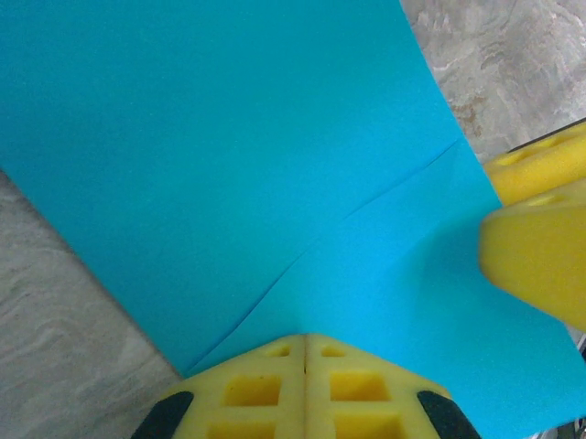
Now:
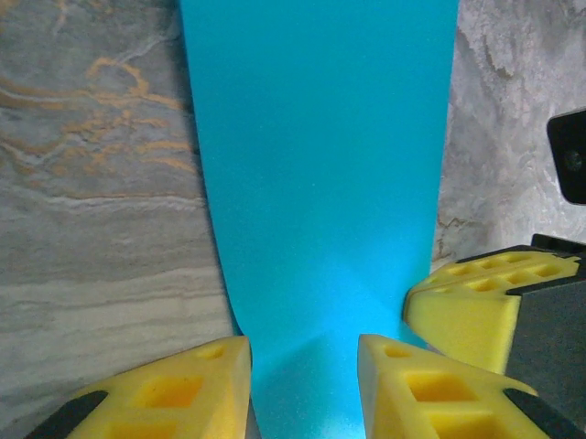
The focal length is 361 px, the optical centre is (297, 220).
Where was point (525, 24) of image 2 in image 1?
out of view
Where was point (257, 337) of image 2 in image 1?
moved
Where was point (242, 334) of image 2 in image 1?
on the gripper
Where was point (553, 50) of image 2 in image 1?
out of view
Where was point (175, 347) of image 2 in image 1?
moved
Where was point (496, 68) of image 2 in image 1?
out of view
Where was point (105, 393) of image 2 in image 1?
on the gripper
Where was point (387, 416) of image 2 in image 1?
on the gripper
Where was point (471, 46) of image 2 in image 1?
out of view
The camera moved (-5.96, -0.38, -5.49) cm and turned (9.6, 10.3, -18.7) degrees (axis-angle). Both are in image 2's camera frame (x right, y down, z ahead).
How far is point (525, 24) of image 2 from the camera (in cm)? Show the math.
Match in image 1: out of view, so can't triangulate
Depth: about 17.3 cm
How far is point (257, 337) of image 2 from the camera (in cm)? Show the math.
Match in image 1: it moved, so can't triangulate
Depth: about 9.7 cm
